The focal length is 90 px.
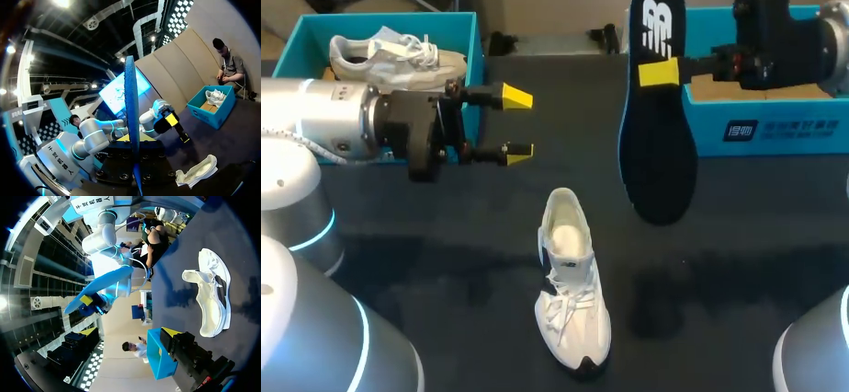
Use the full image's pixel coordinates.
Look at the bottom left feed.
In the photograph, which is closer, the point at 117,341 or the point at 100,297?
the point at 100,297

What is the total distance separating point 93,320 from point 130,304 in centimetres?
521.3

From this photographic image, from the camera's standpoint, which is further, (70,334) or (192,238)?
(192,238)

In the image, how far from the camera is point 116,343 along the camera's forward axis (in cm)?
240.0

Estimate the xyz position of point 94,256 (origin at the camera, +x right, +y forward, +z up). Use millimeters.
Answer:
(-763, 1633, 867)

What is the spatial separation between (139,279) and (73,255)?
5282 mm

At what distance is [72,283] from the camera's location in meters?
4.906

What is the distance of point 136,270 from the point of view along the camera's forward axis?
7.057 feet

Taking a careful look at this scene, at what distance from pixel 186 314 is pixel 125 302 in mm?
2114

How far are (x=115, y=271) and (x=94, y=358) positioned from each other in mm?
6453

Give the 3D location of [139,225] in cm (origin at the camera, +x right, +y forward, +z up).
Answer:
(31.3, 197.0, 212.0)

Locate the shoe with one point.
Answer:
[212, 294]

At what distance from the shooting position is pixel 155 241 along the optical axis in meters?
0.956

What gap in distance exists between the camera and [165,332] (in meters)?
0.089

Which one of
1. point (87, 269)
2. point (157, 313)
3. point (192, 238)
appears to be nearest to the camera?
point (192, 238)

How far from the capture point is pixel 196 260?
0.276m

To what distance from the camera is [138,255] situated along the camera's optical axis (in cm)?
134.7

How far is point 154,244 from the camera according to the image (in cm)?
102.4
